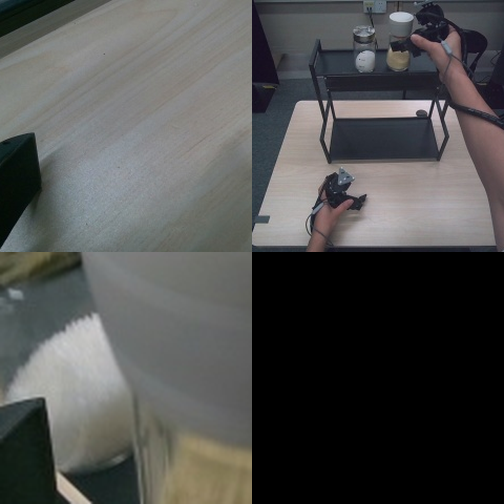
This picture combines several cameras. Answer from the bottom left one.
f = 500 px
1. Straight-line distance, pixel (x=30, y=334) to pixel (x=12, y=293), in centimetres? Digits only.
1.8
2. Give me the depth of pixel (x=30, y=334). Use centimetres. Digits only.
16.0
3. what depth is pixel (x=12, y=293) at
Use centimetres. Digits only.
14.5
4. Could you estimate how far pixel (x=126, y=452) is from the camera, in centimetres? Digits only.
20.3
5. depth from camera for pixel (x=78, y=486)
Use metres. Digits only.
0.198
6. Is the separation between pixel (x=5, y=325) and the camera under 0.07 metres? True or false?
False
